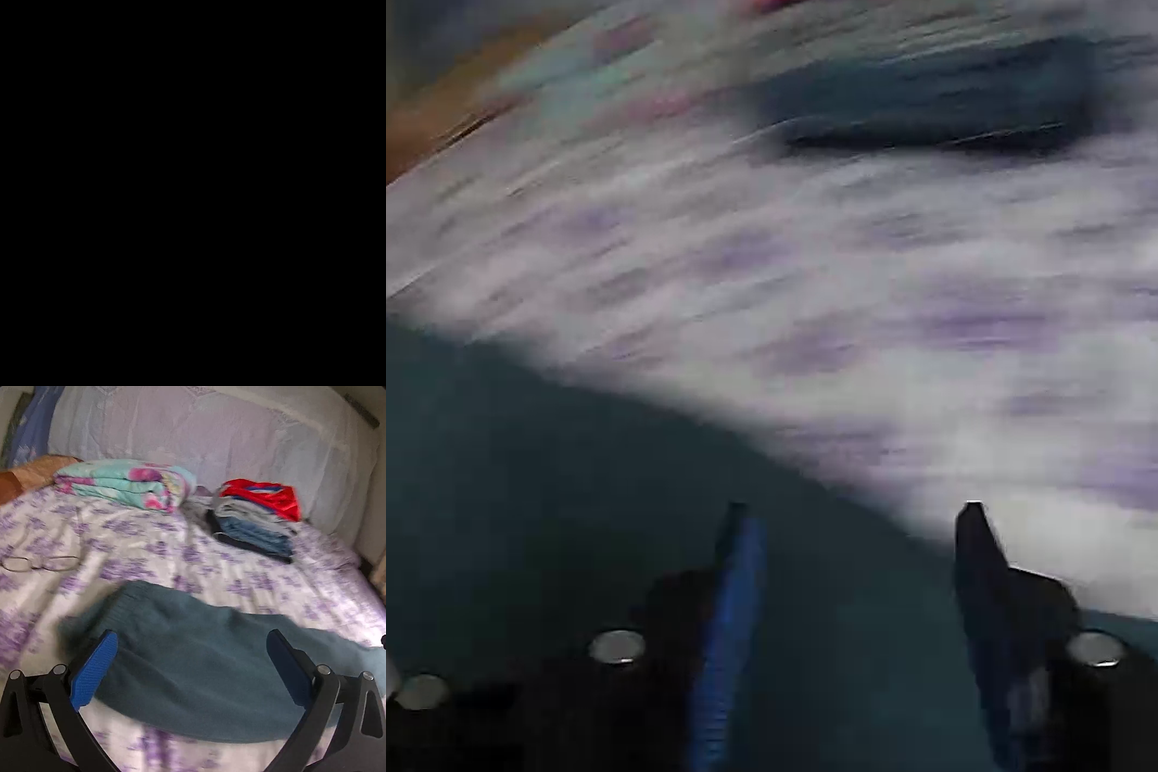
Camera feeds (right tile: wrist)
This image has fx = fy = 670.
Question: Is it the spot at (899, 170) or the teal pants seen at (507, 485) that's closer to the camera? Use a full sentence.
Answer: Comparing the spot at (899, 170) and the teal pants seen at (507, 485), the smaller distance from the camera belongs to the teal pants seen at (507, 485).

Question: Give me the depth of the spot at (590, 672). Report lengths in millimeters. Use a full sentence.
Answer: Along the camera's viewing axis, the spot at (590, 672) is 79 millimeters out.

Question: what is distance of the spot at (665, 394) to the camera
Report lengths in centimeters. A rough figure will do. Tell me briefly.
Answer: The spot at (665, 394) is at a depth of 30 centimeters.

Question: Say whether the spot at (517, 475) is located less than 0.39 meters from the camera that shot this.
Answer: yes

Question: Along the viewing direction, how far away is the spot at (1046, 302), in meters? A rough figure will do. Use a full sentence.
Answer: Relative to the camera, the spot at (1046, 302) sits at a depth of 0.28 meters.

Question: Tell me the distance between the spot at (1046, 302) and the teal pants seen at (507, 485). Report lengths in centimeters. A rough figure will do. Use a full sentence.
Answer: The real-world distance between the spot at (1046, 302) and the teal pants seen at (507, 485) is approximately 25 centimeters.

